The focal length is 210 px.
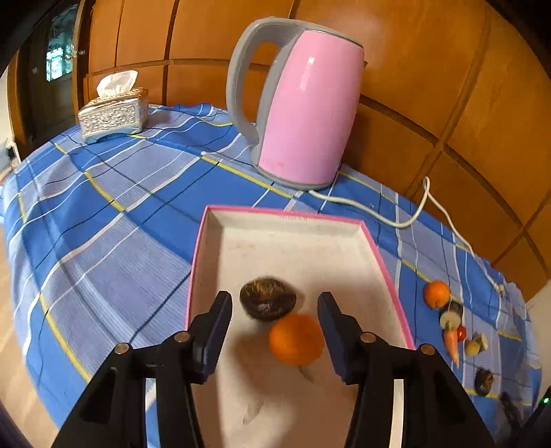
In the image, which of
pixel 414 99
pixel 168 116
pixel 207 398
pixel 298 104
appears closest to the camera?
pixel 207 398

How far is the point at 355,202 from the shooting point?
0.30m

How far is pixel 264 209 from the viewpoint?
221 mm

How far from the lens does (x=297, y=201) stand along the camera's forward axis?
0.928ft

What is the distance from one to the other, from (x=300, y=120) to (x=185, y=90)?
474 millimetres

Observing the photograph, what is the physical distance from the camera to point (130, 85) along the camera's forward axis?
0.999 ft

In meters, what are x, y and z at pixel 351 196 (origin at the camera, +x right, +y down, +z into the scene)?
(0.129, -0.071, 0.331)

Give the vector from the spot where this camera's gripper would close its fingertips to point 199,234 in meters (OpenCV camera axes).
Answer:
(-0.065, -0.040, 0.047)

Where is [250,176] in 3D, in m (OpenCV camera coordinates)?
(-0.034, -0.093, 0.299)

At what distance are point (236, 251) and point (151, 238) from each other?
96 millimetres

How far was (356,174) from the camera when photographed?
0.39m

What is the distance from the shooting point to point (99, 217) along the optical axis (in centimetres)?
20.0

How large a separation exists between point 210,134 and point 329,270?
35.0 cm

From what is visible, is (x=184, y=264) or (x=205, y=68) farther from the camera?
(x=205, y=68)

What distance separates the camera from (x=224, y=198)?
0.26 metres

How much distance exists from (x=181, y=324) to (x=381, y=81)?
48.9 cm

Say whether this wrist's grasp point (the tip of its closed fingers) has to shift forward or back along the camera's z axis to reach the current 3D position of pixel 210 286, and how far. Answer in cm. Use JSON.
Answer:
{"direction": "forward", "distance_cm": 4.6}

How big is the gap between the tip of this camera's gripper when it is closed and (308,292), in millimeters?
76

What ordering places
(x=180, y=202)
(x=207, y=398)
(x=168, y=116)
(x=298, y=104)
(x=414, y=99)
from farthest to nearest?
(x=168, y=116), (x=414, y=99), (x=180, y=202), (x=298, y=104), (x=207, y=398)

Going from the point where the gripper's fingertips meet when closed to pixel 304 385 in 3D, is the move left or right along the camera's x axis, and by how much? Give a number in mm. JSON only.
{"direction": "right", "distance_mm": 24}

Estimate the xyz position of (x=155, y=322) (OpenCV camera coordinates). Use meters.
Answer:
(-0.098, 0.068, 0.146)

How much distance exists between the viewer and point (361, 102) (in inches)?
13.13

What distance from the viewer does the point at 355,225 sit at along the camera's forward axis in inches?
9.45

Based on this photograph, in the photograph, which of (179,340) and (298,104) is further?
(298,104)

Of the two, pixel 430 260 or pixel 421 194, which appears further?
pixel 421 194

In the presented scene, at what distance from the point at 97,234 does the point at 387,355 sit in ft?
0.93

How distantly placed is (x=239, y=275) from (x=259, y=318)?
0.172 feet
